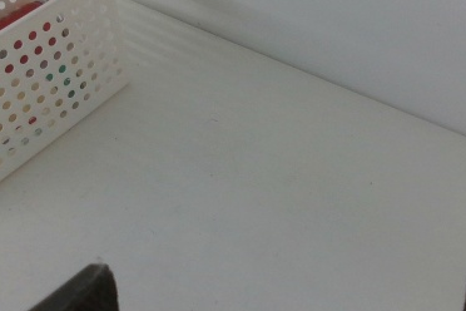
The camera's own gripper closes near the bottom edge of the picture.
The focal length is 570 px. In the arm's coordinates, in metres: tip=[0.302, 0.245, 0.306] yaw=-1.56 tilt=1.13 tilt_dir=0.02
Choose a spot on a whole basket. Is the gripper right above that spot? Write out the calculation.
Whole basket: at (9, 82)
Spot straight below the gripper: below the picture
Error right in the picture ≈ -0.229 m
Error up in the picture ≈ 0.328 m
Picture right, in the arm's axes = (cos(yaw), sin(yaw)) = (cos(-1.56), sin(-1.56)) = (0.011, -1.000)
Picture up, in the arm's axes = (-sin(yaw), cos(yaw)) = (1.000, 0.011)
Move = error right × picture right + error up × picture up = -0.229 × (0.011, -1.000) + 0.328 × (1.000, 0.011) = (0.325, 0.233) m
New position = tip + move = (0.302, 0.245) + (0.325, 0.233) = (0.627, 0.478) m
Distance to move = √(0.325² + 0.233²) = 0.400 m
Lined up (within 0.02 m)? 0.400 ≥ 0.02, so no
